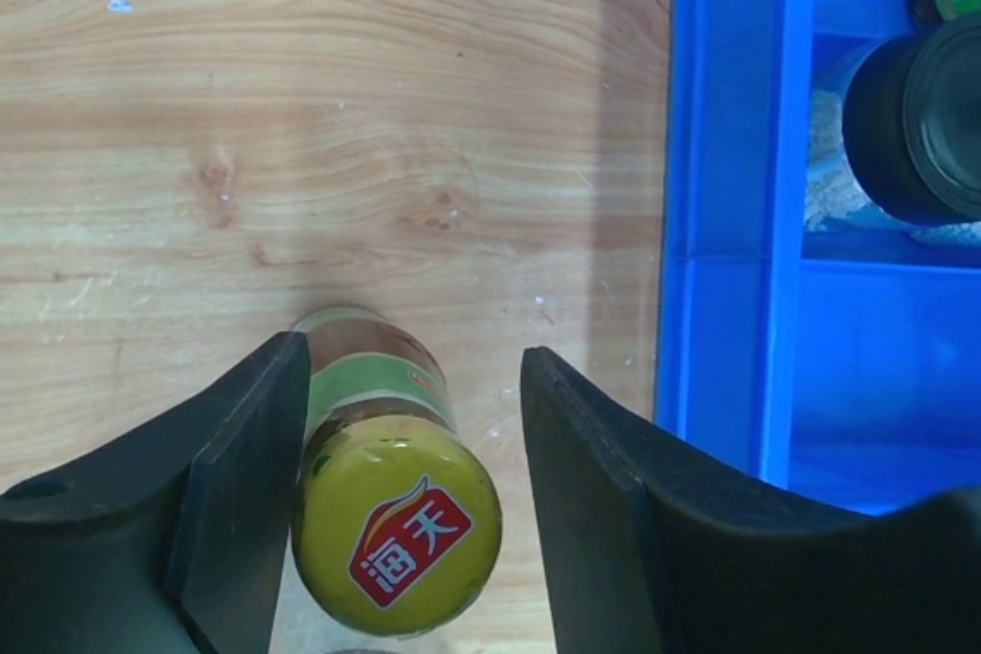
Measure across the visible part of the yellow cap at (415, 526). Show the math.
True span ≈ 3.4 cm
Edge pixels: (294, 526), (500, 526)
Span in the image = 500 - 294 = 206 px
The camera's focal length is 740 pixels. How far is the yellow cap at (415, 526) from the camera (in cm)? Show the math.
Depth = focal length * true span / span in the image = 740 * 3.4 / 206 = 12.2 cm
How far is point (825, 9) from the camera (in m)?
0.33
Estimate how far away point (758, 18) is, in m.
0.26
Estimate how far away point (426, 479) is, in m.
0.12
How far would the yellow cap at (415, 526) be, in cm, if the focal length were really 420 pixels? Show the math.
Depth = focal length * true span / span in the image = 420 * 3.4 / 206 = 6.9 cm
